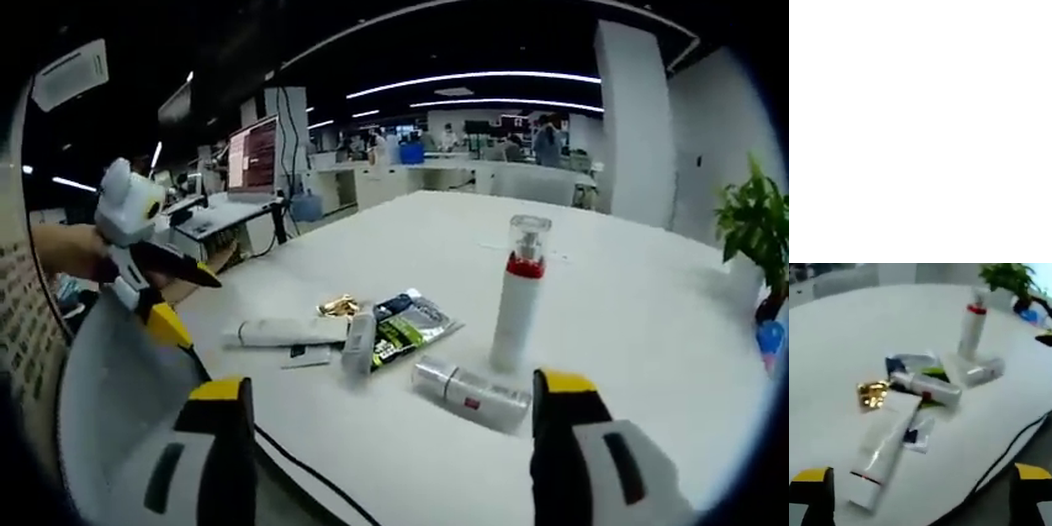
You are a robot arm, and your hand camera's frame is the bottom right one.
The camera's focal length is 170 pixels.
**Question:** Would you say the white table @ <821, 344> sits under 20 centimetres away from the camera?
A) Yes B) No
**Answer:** B

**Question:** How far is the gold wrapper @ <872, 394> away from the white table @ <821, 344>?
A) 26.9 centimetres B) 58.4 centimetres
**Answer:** A

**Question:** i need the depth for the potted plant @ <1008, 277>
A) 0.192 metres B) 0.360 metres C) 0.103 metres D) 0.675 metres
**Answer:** D

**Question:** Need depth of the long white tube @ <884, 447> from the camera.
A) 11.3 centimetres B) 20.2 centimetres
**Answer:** B

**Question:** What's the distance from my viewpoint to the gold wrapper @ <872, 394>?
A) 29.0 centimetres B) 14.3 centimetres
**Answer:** A

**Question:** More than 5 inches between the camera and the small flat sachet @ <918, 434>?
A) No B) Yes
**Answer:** B

